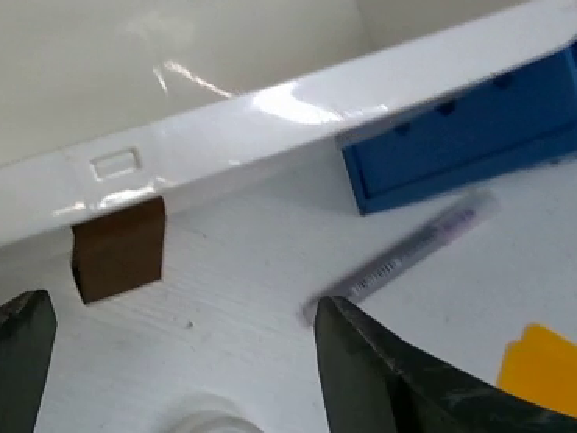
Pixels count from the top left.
- After a vertical flip of this frame, where would the brown handle appear: left or right?
- left
- If only the right half of the picture were kept, would the brown handle be cropped out?
- yes
- For a narrow frame that holds only half the photo, right or left, which half should go in so the part of the open drawer located at (30, 47) is excluded?
- right
